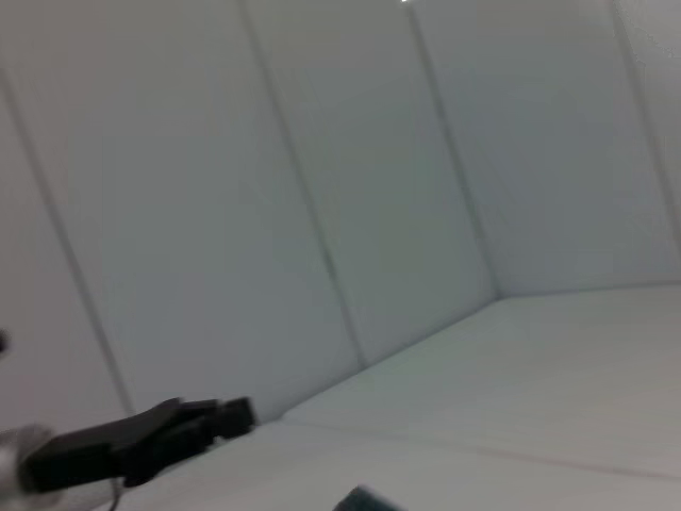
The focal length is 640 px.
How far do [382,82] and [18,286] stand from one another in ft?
2.283

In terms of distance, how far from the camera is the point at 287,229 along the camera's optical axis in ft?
3.387

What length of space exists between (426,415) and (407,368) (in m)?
0.232

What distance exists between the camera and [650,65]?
3.075 feet

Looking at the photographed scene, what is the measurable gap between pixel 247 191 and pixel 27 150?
1.006 feet

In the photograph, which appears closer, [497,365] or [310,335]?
[497,365]

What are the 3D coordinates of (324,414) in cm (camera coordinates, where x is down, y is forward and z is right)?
(22.3, 91.6, -3.2)

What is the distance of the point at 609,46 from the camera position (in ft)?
3.193

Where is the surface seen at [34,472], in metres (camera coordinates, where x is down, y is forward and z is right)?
(0.160, 0.486, -0.233)

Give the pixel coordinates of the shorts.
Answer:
[367,498]

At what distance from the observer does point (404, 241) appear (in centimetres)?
116.7

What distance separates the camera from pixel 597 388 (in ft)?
2.338

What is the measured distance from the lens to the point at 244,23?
1.026 m

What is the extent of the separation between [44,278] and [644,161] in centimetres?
86.6

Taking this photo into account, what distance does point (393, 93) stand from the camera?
3.892ft

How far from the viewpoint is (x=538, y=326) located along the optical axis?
3.386ft

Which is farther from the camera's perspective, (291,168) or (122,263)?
(291,168)

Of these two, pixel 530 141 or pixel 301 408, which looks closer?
pixel 301 408
